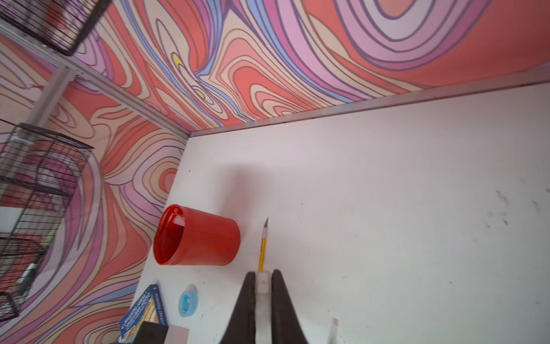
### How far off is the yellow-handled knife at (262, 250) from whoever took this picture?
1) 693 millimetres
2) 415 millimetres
2)

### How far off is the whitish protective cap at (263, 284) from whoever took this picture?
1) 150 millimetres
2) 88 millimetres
2)

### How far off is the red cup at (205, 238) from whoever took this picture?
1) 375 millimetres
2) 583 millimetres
1)

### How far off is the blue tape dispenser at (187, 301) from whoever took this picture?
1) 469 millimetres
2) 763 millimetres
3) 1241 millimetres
1)

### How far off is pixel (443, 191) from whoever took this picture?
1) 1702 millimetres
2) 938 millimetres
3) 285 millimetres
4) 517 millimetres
3)

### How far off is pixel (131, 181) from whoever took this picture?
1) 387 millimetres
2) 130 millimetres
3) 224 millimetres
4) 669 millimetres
4)

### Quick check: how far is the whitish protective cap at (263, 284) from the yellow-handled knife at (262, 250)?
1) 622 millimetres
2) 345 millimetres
2)

